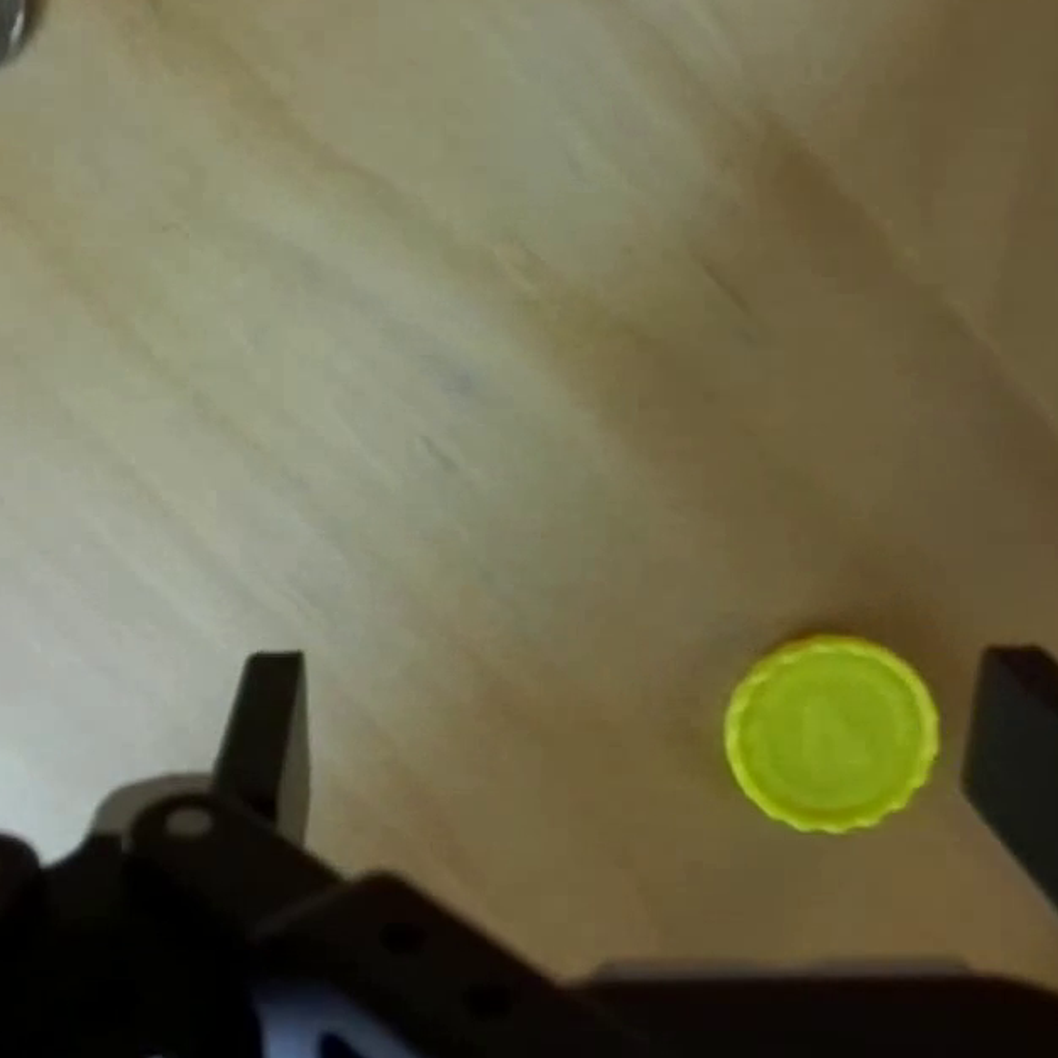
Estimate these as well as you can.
Would a gripper starting at the right edge of the image have less or more risk of hitting the yellow disc at <834, 734> than one at the left edge?
More

Cutting the print down the middle and keeping only the right piece, would you still have most of the yellow disc at <834, 734>?
Yes

